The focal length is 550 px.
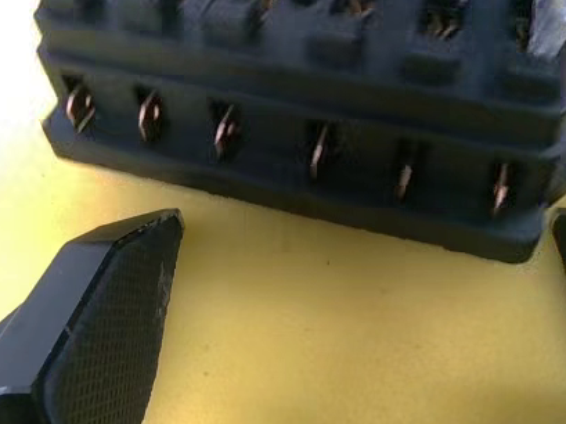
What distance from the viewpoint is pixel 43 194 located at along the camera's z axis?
0.372 feet

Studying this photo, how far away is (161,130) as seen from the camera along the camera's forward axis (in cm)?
10.1

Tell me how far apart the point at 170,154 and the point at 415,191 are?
0.045 metres

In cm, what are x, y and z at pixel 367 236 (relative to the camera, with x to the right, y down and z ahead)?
(1.6, 0.4, 10.0)

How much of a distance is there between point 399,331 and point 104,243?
0.051 meters

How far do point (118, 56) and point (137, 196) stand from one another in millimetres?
30

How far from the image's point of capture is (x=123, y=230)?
0.273ft

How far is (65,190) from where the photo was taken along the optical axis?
0.113 metres

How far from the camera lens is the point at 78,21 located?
0.089 m

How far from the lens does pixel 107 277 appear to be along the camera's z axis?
7.1 cm

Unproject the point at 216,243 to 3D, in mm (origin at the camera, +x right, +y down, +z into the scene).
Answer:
(-12, 6, 102)

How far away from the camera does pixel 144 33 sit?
0.285ft

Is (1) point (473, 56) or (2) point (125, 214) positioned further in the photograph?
(2) point (125, 214)

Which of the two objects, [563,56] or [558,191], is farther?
[558,191]

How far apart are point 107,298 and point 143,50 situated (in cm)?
4.1

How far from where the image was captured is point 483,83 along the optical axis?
0.249 ft

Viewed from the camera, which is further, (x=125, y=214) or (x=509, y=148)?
(x=125, y=214)

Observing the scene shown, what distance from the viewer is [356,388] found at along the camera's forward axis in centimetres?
9.1

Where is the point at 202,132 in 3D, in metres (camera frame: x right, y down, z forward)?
(-0.014, -0.015, 0.099)

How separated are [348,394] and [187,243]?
3.9 centimetres
